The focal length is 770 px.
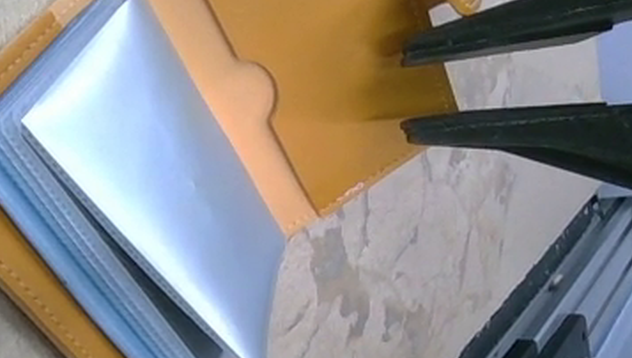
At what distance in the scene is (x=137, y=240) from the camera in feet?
0.584

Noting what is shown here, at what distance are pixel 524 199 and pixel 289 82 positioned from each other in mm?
275

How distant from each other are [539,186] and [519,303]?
0.079 m

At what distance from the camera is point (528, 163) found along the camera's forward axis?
47.2 cm

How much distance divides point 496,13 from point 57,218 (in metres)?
0.124

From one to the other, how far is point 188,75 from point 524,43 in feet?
0.300

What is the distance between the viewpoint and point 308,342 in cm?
27.1

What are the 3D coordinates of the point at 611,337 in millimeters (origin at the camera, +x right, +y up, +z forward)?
(228, -124, 598)

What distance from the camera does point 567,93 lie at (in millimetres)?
543

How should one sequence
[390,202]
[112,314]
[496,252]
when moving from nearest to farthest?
1. [112,314]
2. [390,202]
3. [496,252]

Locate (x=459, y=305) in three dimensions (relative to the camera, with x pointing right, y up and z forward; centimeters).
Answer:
(7.1, -6.4, 38.3)

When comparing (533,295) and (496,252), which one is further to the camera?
(533,295)

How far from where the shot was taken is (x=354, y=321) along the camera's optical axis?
297 mm

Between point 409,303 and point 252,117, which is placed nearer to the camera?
point 252,117

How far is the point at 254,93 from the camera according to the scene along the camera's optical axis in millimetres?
230

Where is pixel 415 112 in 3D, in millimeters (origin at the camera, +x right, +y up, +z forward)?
(30, 20, 246)

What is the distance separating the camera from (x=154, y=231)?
182 mm

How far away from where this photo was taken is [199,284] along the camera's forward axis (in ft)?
0.628

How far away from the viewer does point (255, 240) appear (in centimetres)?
22.7

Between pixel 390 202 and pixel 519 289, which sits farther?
pixel 519 289

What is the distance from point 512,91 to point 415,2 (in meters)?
0.240

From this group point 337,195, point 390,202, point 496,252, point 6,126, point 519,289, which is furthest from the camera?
point 519,289

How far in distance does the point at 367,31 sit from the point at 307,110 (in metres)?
0.029
